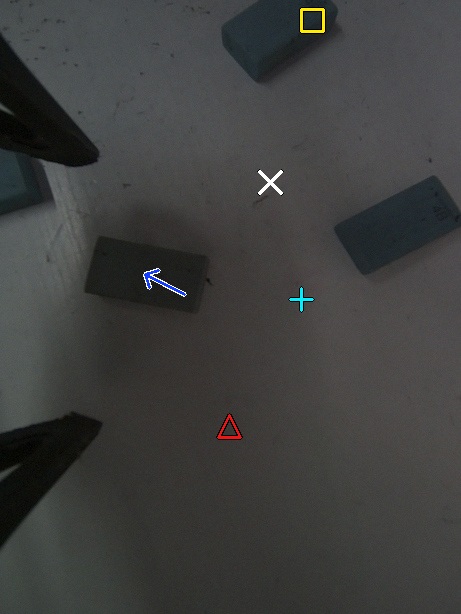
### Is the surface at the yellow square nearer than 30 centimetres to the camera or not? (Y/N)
Y

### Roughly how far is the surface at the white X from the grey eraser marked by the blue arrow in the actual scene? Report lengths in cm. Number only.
6.7

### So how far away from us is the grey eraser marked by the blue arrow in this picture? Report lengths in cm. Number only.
11.0

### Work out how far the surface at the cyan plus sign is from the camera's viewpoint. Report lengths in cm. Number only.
11.6

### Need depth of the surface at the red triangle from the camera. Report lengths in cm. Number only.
11.6

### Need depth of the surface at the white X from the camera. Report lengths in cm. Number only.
11.6

